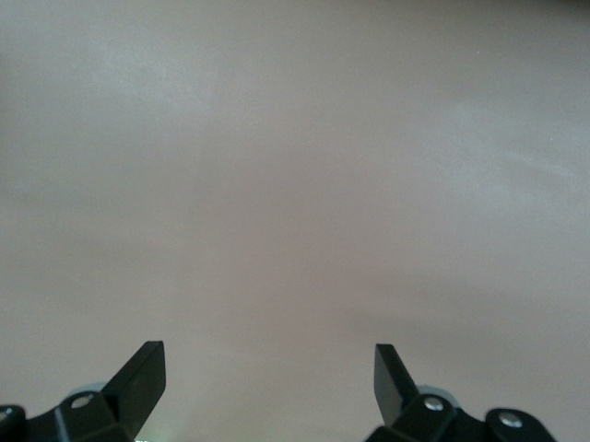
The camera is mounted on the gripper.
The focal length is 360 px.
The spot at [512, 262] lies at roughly 55 cm from the camera.
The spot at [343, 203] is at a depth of 55 cm.
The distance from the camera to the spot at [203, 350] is 58 cm.
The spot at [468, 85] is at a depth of 52 cm.
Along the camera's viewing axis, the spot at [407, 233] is 55 cm out.
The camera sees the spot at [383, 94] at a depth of 52 cm.
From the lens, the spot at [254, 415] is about 60 cm away.
